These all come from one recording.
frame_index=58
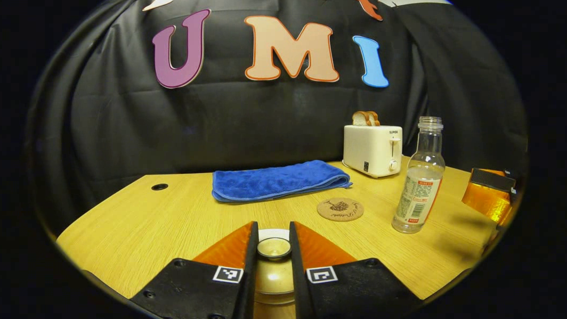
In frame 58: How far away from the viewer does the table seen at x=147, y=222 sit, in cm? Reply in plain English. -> Around 21.6 cm.
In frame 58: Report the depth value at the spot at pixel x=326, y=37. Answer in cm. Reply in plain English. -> About 48.3 cm from the camera.
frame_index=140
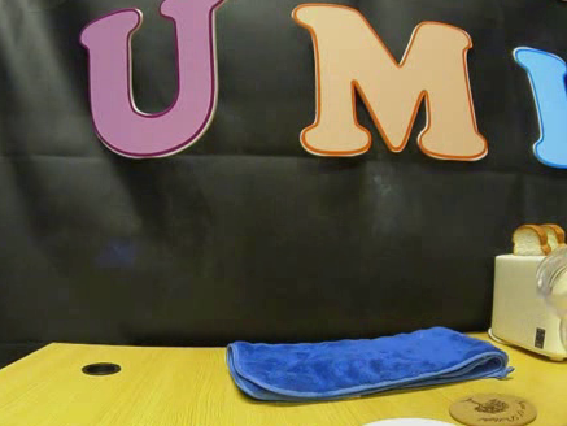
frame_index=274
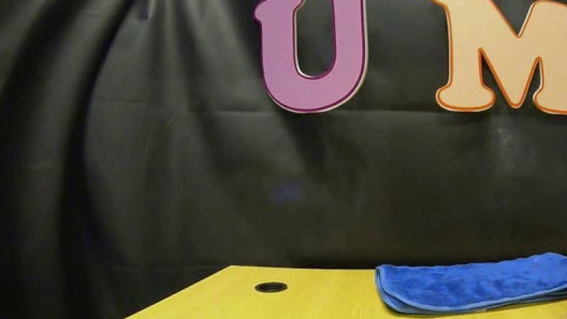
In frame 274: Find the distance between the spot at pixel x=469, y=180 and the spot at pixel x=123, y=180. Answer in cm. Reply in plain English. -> Around 65.4 cm, point to point.
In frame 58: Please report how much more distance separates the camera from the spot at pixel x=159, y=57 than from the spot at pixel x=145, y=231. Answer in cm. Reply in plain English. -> Estimated 16.5 cm.
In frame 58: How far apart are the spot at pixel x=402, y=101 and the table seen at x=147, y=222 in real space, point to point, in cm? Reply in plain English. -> 104.7 cm
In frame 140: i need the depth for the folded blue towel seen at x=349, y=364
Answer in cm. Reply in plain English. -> The folded blue towel seen at x=349, y=364 sits about 43.2 cm away.
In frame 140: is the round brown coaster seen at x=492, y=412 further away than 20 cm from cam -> Yes.
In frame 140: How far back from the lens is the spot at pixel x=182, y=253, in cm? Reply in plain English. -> Depth: 60.3 cm.
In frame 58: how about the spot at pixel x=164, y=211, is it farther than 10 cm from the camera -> Yes.
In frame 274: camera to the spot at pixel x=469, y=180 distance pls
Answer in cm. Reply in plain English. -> The camera is 54.2 cm from the spot at pixel x=469, y=180.
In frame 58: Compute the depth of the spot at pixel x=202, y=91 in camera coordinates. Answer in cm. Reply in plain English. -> I'd estimate 43.9 cm.
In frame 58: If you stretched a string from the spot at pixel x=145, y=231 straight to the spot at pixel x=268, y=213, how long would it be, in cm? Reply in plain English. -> About 22.3 cm.
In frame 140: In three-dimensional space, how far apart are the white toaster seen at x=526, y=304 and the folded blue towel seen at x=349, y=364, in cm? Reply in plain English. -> I get 31.2 cm.
